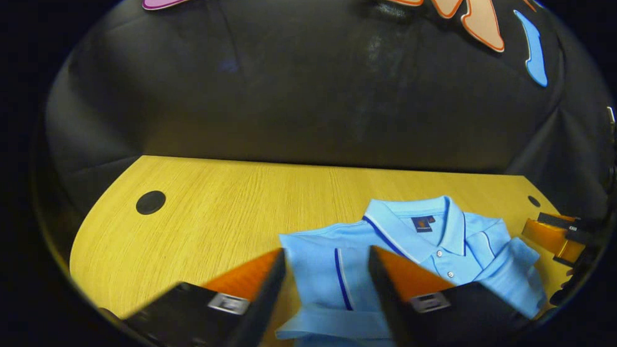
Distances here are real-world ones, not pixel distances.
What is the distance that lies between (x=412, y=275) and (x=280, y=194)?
205mm

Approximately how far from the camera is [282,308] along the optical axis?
13.7 cm

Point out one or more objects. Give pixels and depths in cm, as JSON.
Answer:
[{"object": "wooden table", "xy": [209, 217], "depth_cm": 22.1}, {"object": "light blue polo shirt", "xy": [427, 235], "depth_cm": 21.1}]

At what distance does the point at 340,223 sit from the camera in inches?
8.95

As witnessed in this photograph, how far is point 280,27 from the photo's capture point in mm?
175

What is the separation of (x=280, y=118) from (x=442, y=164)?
0.32 m

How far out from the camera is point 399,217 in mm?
236

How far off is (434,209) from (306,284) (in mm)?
216

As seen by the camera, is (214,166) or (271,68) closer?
(271,68)

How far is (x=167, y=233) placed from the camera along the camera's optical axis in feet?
0.62

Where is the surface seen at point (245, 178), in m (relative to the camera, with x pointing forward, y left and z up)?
(0.289, 0.094, -0.009)

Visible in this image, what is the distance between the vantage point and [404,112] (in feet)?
0.86

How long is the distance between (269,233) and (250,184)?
0.319ft

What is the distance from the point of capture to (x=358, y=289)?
0.15 metres

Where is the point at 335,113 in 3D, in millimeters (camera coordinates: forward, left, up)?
(261, -36, 95)

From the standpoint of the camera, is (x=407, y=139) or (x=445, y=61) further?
(x=407, y=139)

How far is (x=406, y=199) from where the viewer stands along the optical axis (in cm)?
27.7

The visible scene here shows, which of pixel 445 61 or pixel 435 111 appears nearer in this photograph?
pixel 445 61
